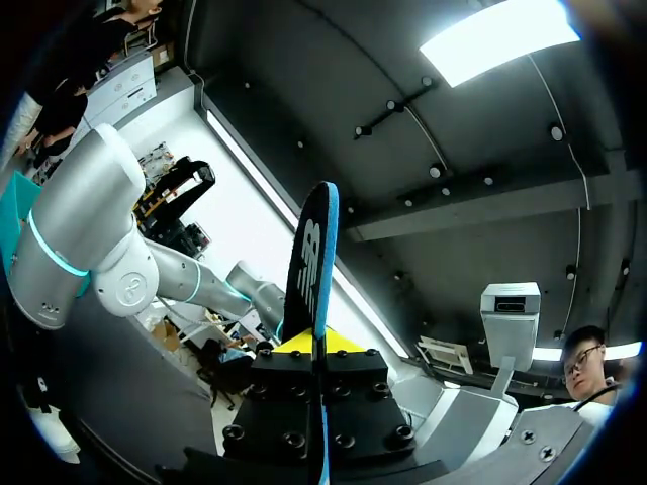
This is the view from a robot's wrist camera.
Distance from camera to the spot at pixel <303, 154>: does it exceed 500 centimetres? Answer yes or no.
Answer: No
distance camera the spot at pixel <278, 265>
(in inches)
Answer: 127.0 inches
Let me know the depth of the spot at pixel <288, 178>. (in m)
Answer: 3.066 metres
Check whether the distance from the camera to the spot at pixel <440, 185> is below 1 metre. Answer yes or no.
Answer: No
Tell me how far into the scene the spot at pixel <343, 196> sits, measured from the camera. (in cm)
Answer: 334.8 centimetres
